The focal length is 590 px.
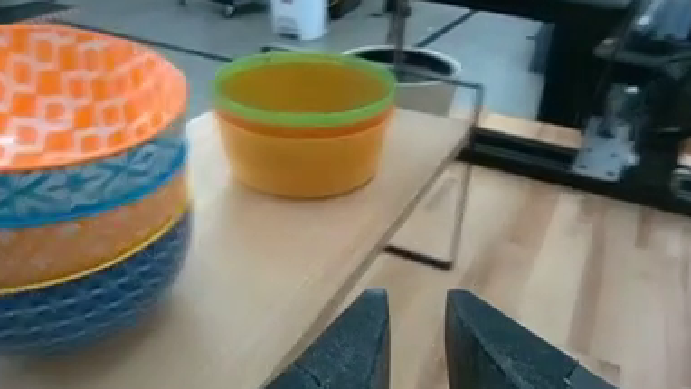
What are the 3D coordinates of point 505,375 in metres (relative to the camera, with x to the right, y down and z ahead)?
(0.020, 0.023, 0.072)

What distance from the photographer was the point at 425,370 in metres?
0.44

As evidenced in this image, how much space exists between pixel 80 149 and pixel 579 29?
0.93 meters

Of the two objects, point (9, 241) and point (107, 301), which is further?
point (107, 301)

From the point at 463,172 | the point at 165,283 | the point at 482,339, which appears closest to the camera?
the point at 482,339

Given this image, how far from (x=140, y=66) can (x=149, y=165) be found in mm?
78

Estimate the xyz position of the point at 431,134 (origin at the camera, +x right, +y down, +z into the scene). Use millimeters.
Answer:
(67, -46, 456)

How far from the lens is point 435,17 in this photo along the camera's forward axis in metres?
4.49

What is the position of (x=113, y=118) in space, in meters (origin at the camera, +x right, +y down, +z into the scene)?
(-0.107, -0.035, 0.275)

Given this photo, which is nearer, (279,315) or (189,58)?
(279,315)

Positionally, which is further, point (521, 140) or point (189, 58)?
point (189, 58)

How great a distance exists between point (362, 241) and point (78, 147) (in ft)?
0.50

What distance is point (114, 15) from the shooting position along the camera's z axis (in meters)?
4.25

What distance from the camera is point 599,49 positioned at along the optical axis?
980 mm

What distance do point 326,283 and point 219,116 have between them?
125 mm

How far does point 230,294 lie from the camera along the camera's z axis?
11.29 inches

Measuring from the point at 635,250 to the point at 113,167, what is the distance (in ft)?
1.78

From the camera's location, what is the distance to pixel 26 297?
0.20 metres

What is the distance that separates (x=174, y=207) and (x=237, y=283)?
7.5 centimetres

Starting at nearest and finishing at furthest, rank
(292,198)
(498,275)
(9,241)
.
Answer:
(9,241) < (292,198) < (498,275)

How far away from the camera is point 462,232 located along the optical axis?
1.982 feet

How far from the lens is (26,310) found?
0.20 meters

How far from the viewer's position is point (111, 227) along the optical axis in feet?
0.66
